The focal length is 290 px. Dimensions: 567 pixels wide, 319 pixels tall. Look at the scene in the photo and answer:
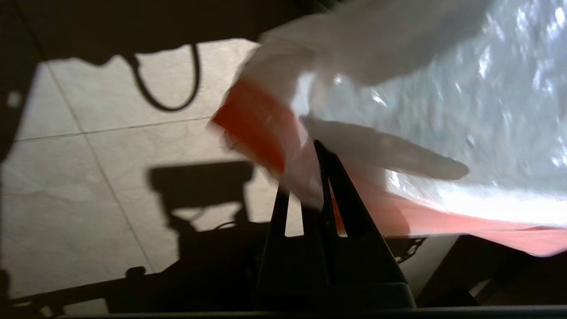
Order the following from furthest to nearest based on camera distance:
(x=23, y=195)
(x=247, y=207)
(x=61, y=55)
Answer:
(x=247, y=207) > (x=23, y=195) > (x=61, y=55)

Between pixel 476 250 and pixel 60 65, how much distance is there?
1.12 m

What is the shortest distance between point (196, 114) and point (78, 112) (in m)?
0.13

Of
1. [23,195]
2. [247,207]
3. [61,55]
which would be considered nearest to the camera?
[61,55]

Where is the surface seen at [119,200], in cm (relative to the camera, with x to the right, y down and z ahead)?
(-23.3, 5.4, 41.8)

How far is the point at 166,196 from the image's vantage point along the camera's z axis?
17.19 inches

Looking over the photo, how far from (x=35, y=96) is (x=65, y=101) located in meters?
0.03

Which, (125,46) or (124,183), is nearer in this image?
(125,46)

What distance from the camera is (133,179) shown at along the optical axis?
15.84 inches

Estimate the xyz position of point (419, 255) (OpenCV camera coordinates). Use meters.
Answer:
(0.394, 0.264, 0.818)

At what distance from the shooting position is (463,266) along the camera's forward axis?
0.97 meters

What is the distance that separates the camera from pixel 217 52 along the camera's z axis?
1.070 feet

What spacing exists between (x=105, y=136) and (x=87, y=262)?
0.845 feet

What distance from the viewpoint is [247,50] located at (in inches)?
13.13

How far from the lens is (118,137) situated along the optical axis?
357 millimetres

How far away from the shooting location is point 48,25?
10.68 inches

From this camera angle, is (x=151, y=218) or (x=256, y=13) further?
(x=151, y=218)

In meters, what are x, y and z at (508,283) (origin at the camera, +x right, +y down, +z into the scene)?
(0.862, 0.458, 1.084)

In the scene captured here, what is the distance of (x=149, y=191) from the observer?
0.42 metres

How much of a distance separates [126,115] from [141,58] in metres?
0.07

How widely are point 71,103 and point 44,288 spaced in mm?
366

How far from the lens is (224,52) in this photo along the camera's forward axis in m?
0.33

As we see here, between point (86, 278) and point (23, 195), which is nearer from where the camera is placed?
point (23, 195)
